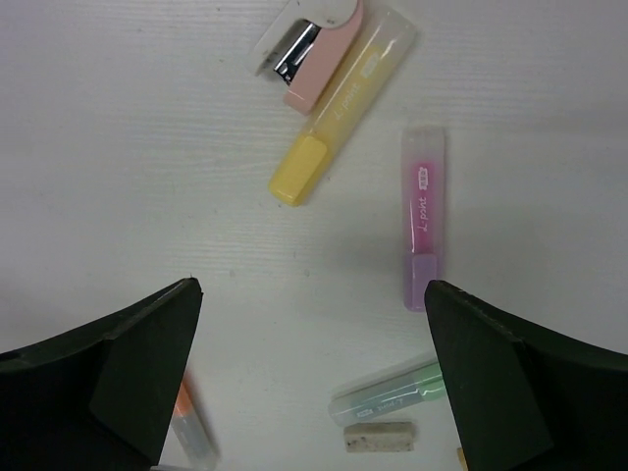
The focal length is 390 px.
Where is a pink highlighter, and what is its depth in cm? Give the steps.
Location: (424, 220)
Endpoints: (423, 128), (423, 311)
Size in the image = 311 - 128 = 183 px
Physical size ≈ 11.2 cm
Depth = focal length × physical size / size in the image = 390 × 11.2 / 183 = 23.9 cm
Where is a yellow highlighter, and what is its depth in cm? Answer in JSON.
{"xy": [340, 108], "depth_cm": 20.4}
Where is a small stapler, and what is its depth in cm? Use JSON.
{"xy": [309, 44], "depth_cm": 18.7}
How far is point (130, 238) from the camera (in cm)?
26.9
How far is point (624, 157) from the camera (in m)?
0.208
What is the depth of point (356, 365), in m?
0.288
